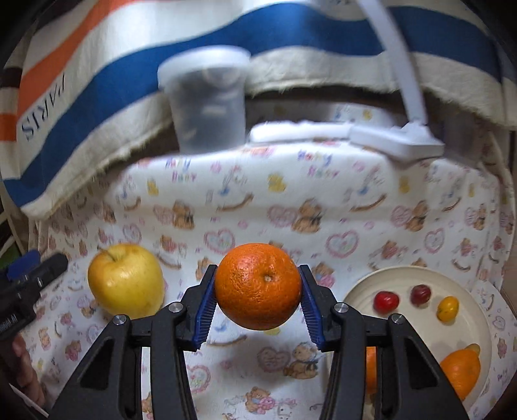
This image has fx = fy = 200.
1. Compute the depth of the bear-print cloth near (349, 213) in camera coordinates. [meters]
0.182 m
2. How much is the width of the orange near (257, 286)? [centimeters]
4.6 cm
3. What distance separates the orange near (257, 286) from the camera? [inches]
3.6 in
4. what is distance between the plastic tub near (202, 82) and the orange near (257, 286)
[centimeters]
17.9 cm
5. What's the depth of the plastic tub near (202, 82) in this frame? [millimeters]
150 mm
